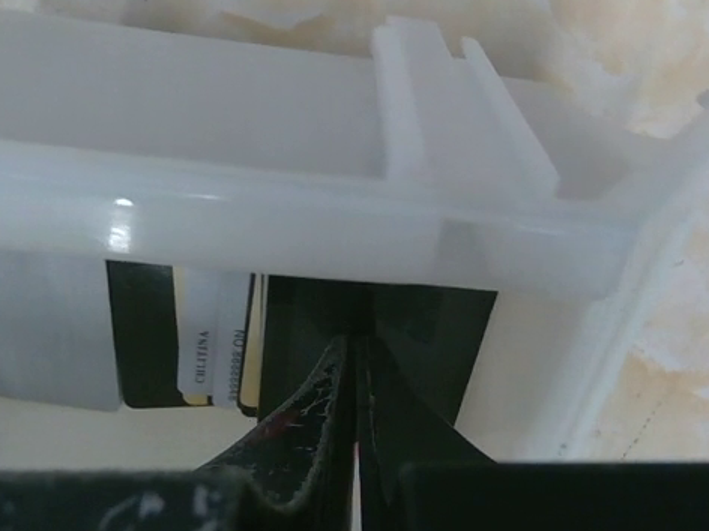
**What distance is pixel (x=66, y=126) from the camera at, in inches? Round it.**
4 in

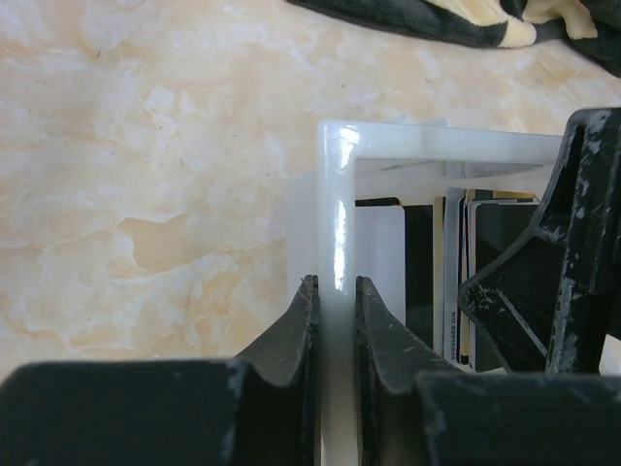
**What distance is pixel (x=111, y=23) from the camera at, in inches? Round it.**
9 in

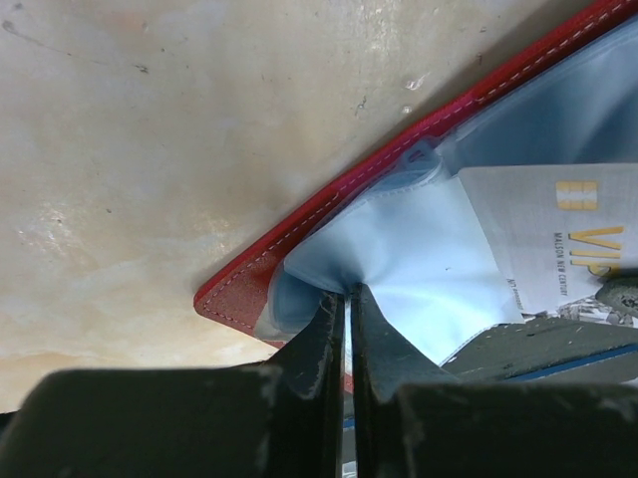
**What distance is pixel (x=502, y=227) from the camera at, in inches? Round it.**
5 in

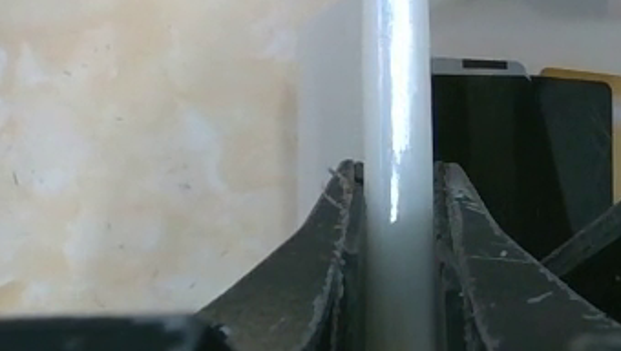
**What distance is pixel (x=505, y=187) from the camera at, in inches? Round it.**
7 in

